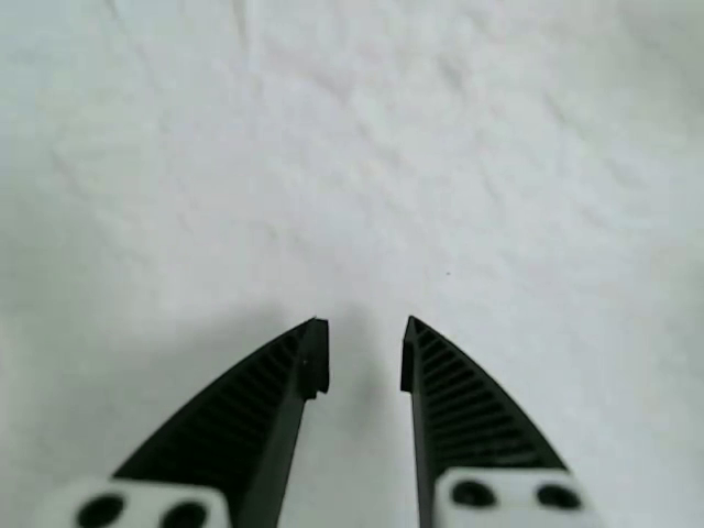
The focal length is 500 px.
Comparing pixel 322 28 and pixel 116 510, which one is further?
pixel 322 28

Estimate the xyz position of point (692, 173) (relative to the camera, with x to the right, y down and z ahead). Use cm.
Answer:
(9.7, -2.6, 14.1)

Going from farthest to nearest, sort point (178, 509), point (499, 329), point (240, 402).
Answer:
point (499, 329), point (240, 402), point (178, 509)

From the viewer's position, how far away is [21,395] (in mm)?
147

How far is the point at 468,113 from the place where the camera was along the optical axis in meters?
0.15

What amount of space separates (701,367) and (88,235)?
0.587ft

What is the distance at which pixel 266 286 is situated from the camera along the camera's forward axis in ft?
0.48

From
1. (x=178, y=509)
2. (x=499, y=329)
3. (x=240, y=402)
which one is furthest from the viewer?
(x=499, y=329)

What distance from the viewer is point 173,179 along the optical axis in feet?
0.50

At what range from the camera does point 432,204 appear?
0.14 meters

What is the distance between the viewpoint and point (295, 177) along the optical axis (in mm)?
149

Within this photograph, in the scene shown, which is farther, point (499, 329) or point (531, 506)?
point (499, 329)

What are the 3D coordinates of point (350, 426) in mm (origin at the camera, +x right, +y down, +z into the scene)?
(0, 45, 139)

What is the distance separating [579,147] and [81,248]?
151 mm

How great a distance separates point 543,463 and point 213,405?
0.199 feet

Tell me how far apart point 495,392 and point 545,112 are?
0.09 meters

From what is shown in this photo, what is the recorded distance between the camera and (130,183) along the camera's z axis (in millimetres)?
153

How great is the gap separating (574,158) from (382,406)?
0.295 feet

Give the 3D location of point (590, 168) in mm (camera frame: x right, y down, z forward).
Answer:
(69, -27, 143)

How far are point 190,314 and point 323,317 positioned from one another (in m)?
0.04

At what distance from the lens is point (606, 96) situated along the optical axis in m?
0.15

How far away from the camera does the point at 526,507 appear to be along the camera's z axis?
7.1 centimetres
